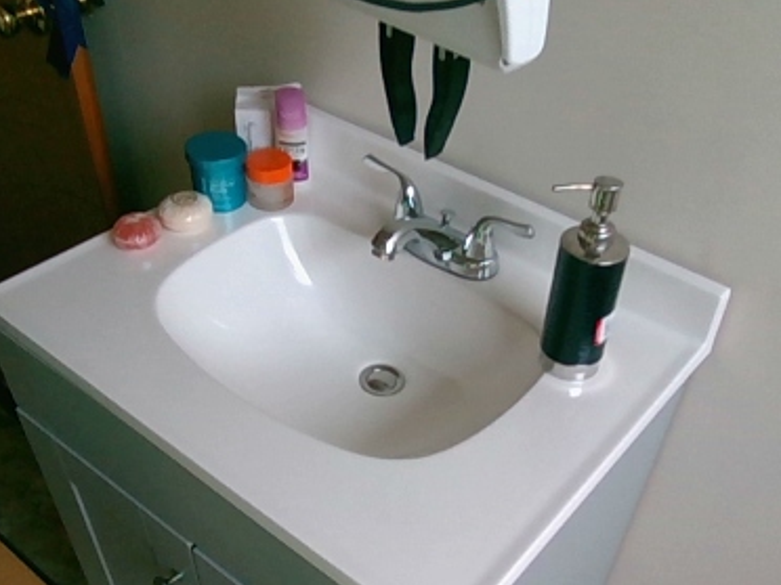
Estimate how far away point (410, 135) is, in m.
0.690
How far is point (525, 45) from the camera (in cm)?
54.9
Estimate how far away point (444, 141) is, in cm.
66.8
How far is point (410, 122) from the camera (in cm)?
68.1
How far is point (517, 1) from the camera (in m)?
0.524
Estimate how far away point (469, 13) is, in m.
0.557
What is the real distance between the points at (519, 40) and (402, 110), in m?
0.145
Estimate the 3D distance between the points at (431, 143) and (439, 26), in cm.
9.6
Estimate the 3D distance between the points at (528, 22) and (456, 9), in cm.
5.5
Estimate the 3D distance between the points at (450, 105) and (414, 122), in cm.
5.2
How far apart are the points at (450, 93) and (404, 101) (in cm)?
4.9
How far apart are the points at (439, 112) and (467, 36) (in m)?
0.075
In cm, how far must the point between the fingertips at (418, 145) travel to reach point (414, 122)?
2.0
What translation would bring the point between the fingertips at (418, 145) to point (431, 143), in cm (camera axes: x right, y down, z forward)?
0.9, 0.7, -2.6
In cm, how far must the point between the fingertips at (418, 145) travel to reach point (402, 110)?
3.2
